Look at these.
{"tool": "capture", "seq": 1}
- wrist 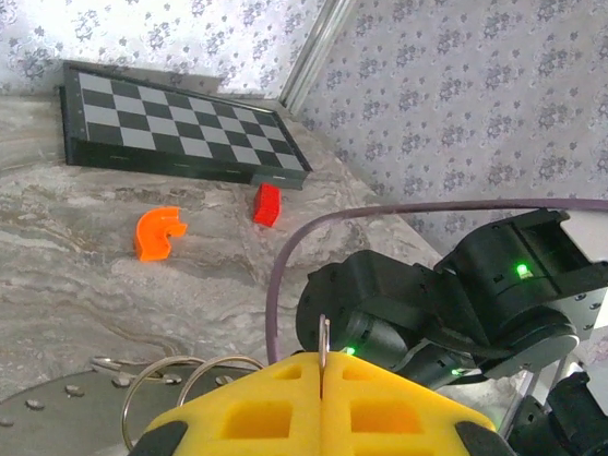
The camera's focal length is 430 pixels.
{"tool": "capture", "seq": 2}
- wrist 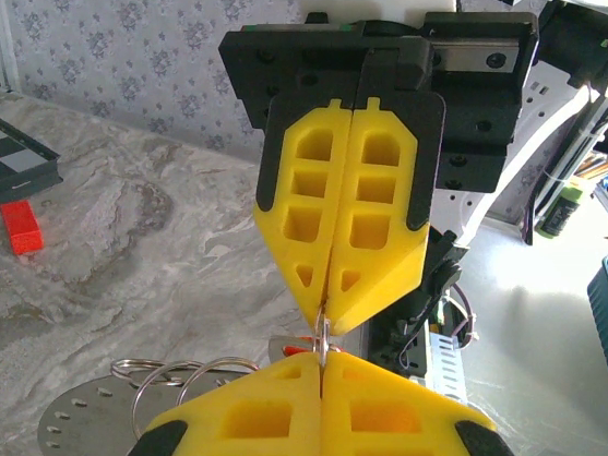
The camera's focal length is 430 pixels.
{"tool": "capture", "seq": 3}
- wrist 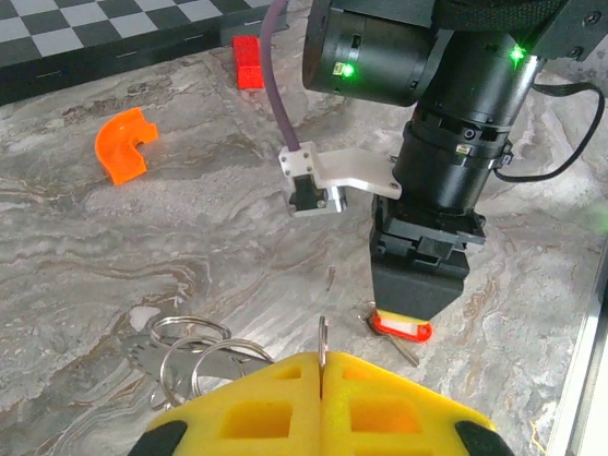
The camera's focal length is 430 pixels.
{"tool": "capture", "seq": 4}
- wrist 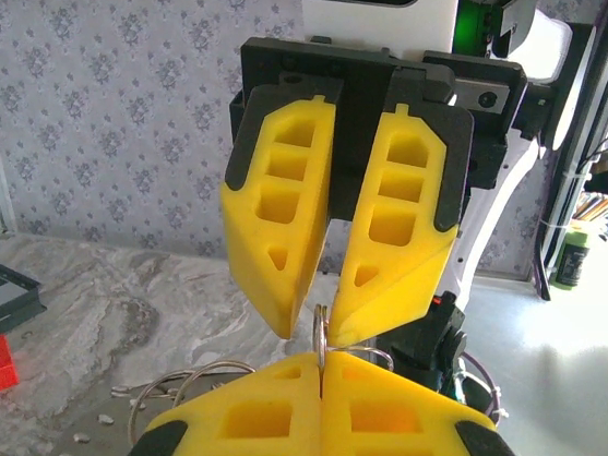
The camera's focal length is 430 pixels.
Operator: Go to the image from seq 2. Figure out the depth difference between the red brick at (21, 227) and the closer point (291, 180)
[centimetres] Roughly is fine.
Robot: 37
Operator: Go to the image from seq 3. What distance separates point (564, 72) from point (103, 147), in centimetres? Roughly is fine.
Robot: 66
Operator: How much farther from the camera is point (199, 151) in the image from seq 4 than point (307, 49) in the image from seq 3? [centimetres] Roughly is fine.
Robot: 53
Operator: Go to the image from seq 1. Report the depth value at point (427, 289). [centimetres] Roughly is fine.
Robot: 27
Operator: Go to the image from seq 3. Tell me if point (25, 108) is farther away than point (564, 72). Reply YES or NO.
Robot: NO
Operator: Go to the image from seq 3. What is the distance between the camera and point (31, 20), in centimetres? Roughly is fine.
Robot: 45
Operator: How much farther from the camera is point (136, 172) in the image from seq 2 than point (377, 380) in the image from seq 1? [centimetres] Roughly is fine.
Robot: 58
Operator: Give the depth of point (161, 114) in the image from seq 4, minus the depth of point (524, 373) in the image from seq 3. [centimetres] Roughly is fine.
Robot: 41
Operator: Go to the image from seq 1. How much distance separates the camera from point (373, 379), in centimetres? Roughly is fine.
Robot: 8
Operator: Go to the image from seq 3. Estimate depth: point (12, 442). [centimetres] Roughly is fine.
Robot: 27
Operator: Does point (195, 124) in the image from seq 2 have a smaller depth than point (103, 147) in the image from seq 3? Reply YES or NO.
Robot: NO
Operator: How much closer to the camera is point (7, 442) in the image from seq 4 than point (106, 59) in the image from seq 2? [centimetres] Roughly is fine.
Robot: 35
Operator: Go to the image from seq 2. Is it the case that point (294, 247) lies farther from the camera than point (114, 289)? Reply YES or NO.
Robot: NO
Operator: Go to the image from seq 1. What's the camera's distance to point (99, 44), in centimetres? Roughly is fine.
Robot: 63
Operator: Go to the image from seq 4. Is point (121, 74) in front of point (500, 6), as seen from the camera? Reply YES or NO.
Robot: NO
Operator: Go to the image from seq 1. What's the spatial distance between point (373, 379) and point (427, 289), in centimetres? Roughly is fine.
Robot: 20
